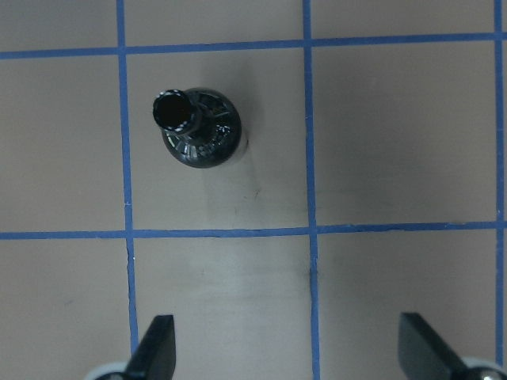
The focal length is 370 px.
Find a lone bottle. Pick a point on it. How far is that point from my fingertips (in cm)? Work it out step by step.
Where the fingertips would meet: at (283, 322), depth ≈ 16.0 cm
Lone bottle: at (193, 130), depth ≈ 24.1 cm
Ahead = object depth - fingertip depth = 24.1 - 16.0 = 8.1 cm
Right of the fingertips ≈ -5.3 cm
Down from the fingertips ≈ -9.7 cm
Straight-line distance = √(ahead² + right² + down²) = √(8.1² + (-5.3)² + (-9.7)²) = 13.7 cm
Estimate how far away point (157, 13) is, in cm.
46.8
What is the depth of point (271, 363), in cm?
48.5
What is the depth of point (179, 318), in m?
0.485
